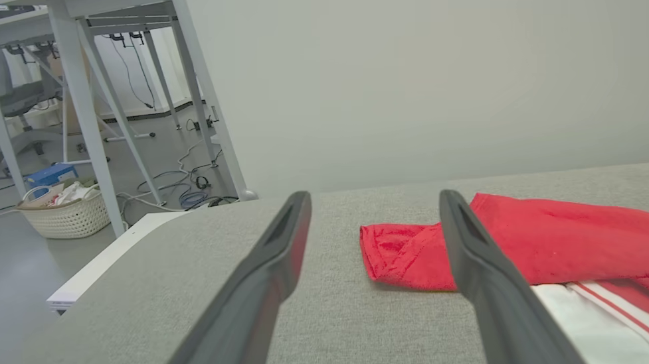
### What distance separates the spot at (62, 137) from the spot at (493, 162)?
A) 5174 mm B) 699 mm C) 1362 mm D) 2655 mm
D

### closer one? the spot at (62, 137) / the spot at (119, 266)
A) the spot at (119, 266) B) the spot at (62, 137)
A

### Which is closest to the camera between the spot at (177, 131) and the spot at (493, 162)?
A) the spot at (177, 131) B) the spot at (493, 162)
B

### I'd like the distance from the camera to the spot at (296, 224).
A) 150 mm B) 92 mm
B

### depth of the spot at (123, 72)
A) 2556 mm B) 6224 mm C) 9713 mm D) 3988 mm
A

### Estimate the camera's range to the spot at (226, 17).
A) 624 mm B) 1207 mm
A

